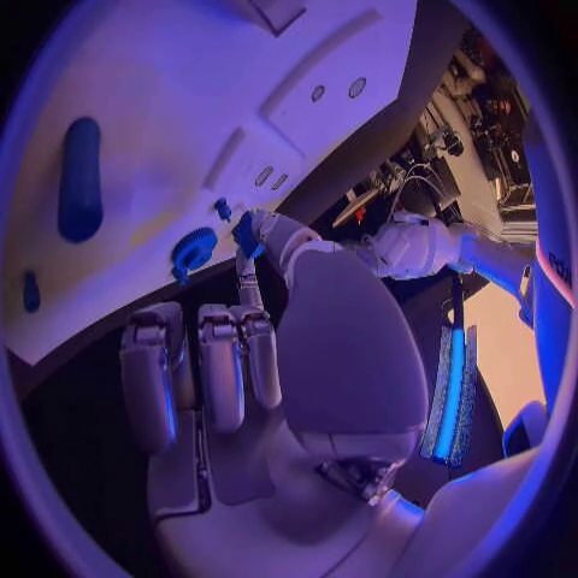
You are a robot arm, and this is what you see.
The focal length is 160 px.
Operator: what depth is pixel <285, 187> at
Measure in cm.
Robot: approx. 22.2 centimeters
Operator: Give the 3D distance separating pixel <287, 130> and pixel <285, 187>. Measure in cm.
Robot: approx. 10.5 centimeters
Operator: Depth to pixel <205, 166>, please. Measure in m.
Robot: approx. 0.102 meters
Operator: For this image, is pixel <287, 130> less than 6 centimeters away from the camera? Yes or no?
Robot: no
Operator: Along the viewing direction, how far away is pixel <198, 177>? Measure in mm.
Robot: approx. 106 millimeters
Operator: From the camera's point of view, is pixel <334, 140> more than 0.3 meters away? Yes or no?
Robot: no
